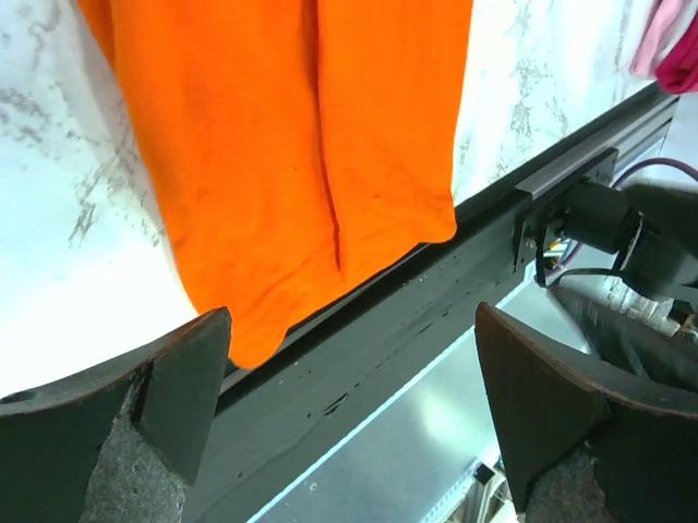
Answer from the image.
Report the depth value at the marble at 65,262.
15.8 cm
Report the depth value at the point at 656,26.
41.2 cm
Report the depth value at the point at 653,412.
6.1 cm
Report the depth value at the point at 588,44.
35.5 cm
Report the depth value at the point at 129,250.
17.3 cm
